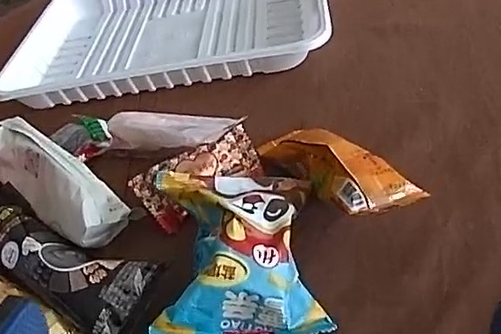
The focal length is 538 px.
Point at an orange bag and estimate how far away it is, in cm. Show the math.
Location: (345, 182)
Edges: (326, 202), (358, 144)
Apparent size = sqrt((358 - 326)^2 + (202 - 144)^2) = 66 px
Physical size: about 3.1 cm
Depth = focal length * physical size / apparent size = 538 * 3.1 / 66 = 25.3 cm
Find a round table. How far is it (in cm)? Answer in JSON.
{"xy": [485, 152], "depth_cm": 26.9}
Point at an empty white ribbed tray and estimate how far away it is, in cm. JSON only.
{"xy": [178, 25], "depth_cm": 45.2}
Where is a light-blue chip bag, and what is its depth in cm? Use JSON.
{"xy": [244, 283], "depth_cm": 20.5}
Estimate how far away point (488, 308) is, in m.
0.201
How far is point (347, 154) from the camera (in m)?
0.235
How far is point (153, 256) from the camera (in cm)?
26.0
